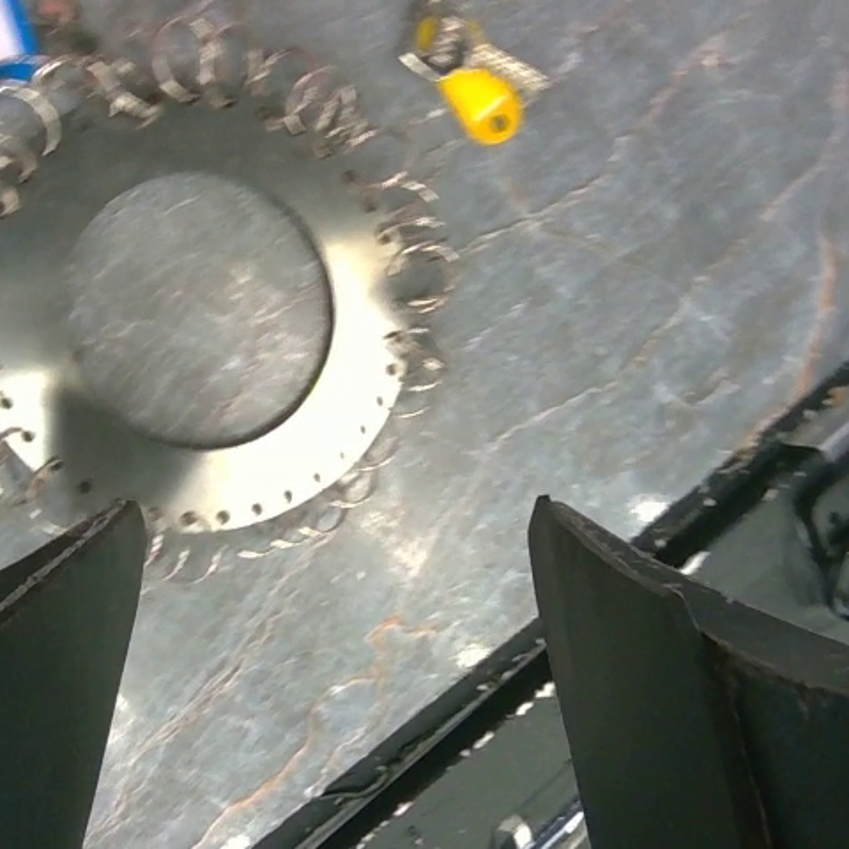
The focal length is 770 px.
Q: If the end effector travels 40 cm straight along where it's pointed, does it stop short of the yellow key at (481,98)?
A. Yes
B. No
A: B. No
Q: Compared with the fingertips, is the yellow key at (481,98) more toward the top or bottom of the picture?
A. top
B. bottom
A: A. top
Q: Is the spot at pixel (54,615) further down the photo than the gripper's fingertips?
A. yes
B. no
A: A. yes
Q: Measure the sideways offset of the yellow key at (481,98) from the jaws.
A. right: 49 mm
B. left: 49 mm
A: A. right: 49 mm
